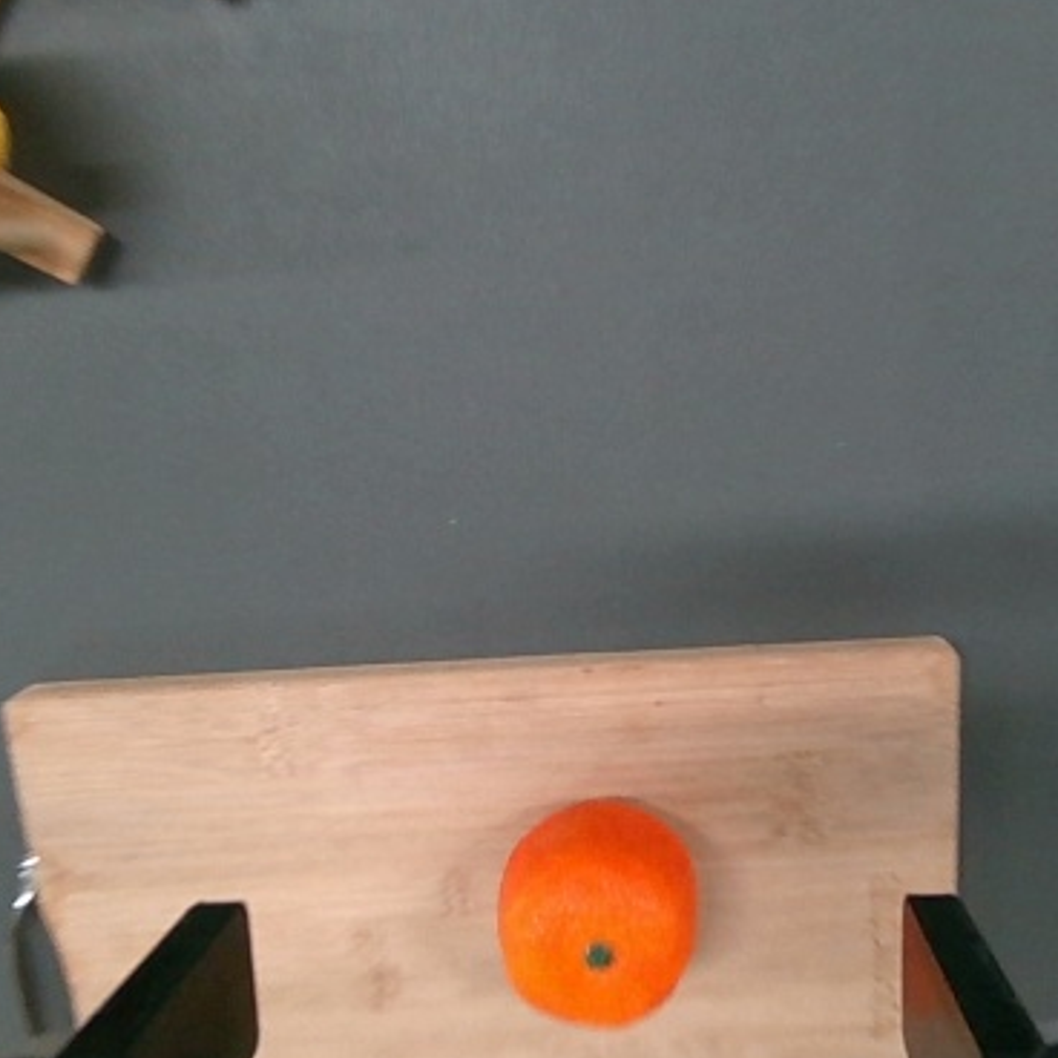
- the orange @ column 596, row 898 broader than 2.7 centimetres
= yes
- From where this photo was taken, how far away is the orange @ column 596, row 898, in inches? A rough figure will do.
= 14
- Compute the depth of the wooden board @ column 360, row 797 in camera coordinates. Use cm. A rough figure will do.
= 39
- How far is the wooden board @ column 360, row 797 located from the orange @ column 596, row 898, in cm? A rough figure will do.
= 10
